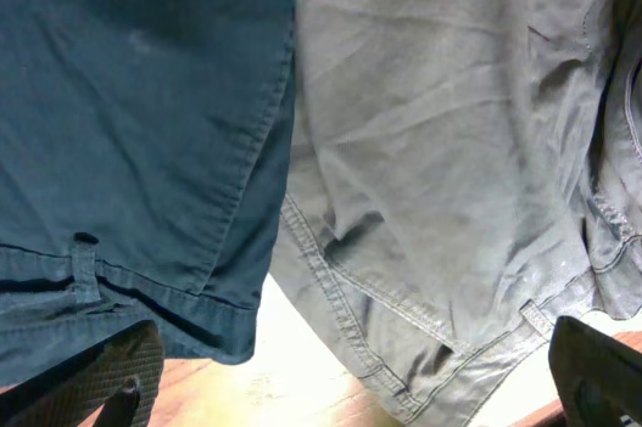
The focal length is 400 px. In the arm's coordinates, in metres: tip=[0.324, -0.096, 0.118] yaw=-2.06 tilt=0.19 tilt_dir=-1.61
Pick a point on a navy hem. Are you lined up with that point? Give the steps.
Navy hem: at (149, 288)
Where the gripper would land: (313, 190)
Gap right in the image ≈ -0.090 m
Gap up in the image ≈ -0.048 m
Image right, in the arm's axes = (cos(yaw), sin(yaw)) = (cos(-2.06), sin(-2.06)) = (-0.470, -0.883)
Image up, in the arm's axes = (-sin(yaw), cos(yaw)) = (0.883, -0.470)
Move = gap right × image right + gap up × image up = -0.090 × (-0.470, -0.883) + (-0.048) × (0.883, -0.470) = (0.000, 0.102) m
Goal = tip + move = (0.324, -0.096) + (0.000, 0.102) = (0.324, 0.006) m
Distance to move = √(0.000² + 0.102²) = 0.102 m
Lined up (within 0.02 m)? 0.102 ≥ 0.02, so no
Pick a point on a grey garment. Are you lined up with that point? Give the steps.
Grey garment: at (478, 172)
Where the gripper would land: (313, 190)
Gap right in the image ≈ 0.087 m
Gap up in the image ≈ 0.010 m
Image right, in the arm's axes = (cos(yaw), sin(yaw)) = (cos(-2.06), sin(-2.06)) = (-0.470, -0.883)
Image up, in the arm's axes = (-sin(yaw), cos(yaw)) = (0.883, -0.470)
Move = gap right × image right + gap up × image up = 0.087 × (-0.470, -0.883) + 0.010 × (0.883, -0.470) = (-0.032, -0.082) m
Goal = tip + move = (0.324, -0.096) + (-0.032, -0.082) = (0.292, -0.178) m
Distance to move = √((-0.032)² + (-0.082)²) = 0.088 m
Lined up (within 0.02 m)? 0.088 ≥ 0.02, so no
